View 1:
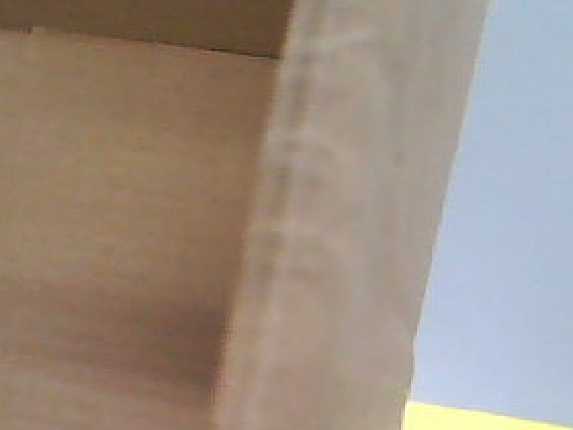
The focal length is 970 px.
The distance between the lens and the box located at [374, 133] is 0.096 m.
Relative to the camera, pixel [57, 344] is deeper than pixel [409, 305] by 0.139 m.
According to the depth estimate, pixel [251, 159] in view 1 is 0.353 m from the camera.
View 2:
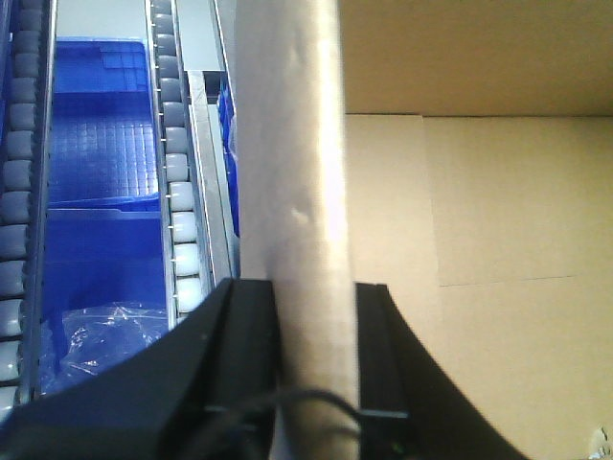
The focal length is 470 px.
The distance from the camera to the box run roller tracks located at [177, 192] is 0.492 m.
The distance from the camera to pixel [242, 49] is 0.158 m.
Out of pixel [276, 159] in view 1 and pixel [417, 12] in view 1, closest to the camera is pixel [276, 159] in view 1.
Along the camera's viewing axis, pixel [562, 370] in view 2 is 0.343 m out.
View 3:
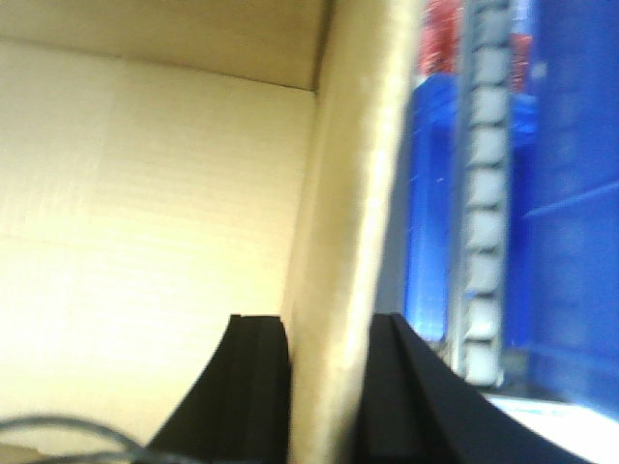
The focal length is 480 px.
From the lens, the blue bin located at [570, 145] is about 0.331 m away.
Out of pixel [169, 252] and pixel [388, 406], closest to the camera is pixel [388, 406].
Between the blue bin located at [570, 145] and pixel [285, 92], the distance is 0.200 m.
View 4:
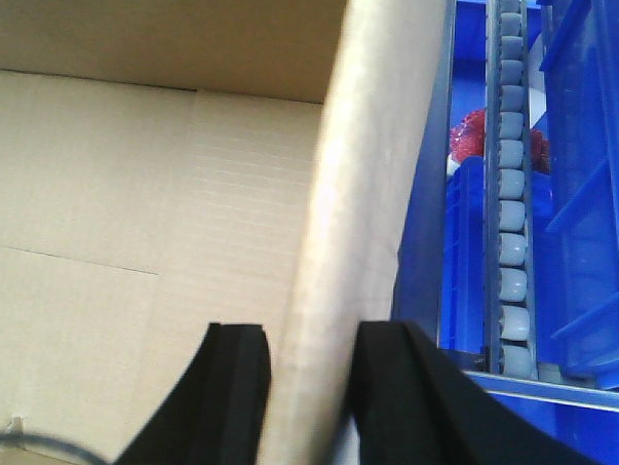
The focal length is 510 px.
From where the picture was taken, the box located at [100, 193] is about 0.348 m away.
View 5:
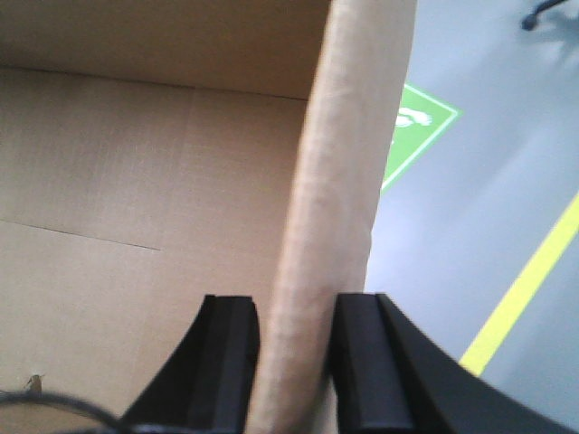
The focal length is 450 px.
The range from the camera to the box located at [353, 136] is 0.110 m.
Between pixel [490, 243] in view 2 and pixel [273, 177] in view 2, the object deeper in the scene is pixel [490, 243] in view 2.
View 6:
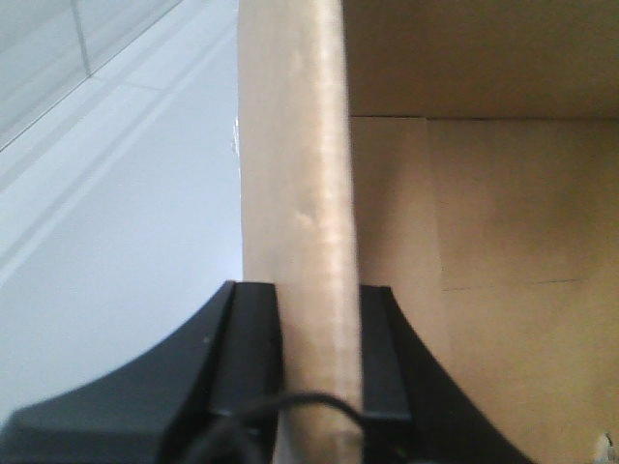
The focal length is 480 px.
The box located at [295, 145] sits 0.109 m from the camera.
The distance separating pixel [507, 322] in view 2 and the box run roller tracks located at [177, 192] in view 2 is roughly 0.328 m.
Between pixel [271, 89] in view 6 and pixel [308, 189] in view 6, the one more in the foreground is pixel [308, 189] in view 6.
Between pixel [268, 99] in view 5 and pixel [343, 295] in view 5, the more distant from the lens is pixel [268, 99] in view 5.
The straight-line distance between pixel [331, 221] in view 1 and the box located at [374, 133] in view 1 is 0.015 m.
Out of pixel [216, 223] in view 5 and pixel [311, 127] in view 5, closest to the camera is pixel [311, 127] in view 5.
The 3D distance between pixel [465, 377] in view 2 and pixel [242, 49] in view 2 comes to 0.276 m.
